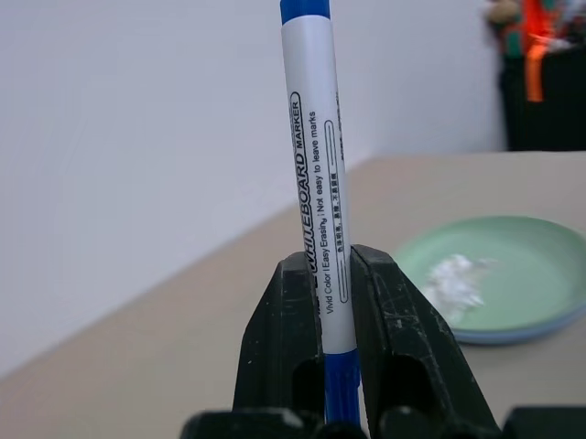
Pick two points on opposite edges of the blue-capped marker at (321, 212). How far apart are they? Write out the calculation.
True size ≈ 1.1 cm
Opposite edges: (300, 214), (345, 210)
Size in pixels = √((345 - 300)² + (214 - 210)²) = 45 px
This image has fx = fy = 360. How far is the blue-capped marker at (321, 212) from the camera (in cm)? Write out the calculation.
Depth = focal length × true size / size in pixels = 360 × 1.1 / 45 = 8.8 cm
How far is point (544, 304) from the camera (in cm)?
31.5
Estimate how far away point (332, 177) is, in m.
0.085
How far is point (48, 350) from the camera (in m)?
0.514
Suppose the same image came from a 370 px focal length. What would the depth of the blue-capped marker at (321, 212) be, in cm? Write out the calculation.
Depth = focal length × true size / size in pixels = 370 × 1.1 / 45 = 9.0 cm
